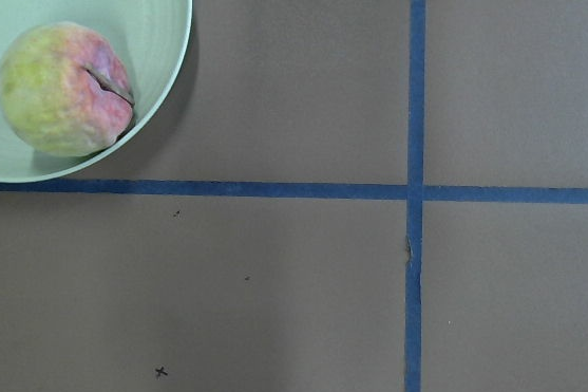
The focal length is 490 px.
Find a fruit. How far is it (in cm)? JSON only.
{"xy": [65, 96], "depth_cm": 26.8}
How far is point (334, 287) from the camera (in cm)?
32.4
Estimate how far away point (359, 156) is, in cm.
32.7
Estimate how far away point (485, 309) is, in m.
0.316
